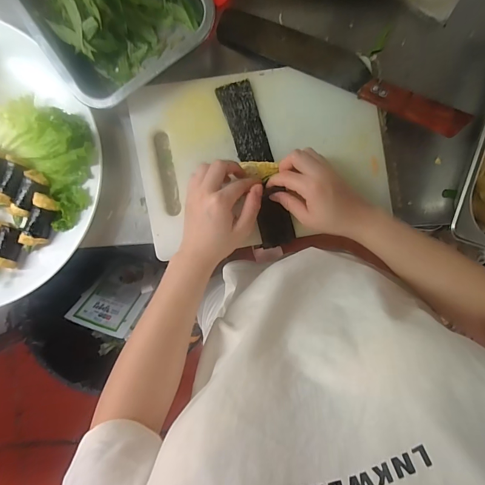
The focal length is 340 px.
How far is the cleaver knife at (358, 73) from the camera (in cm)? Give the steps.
Edge pixels: (218, 20), (468, 124)
Physical size across the view ≈ 34.0 cm
Size in the image = √((468 - 218)² + (124 - 20)²) = 271 px
Depth = focal length × physical size / size in the image = 340 × 34.0 / 271 = 42.7 cm
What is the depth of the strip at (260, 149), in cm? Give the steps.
Edge pixels: (231, 83), (281, 245)
Physical size across the view ≈ 21.6 cm
Size in the image = √((281 - 231)² + (245 - 83)²) = 170 px
Depth = focal length × physical size / size in the image = 340 × 21.6 / 170 = 43.2 cm
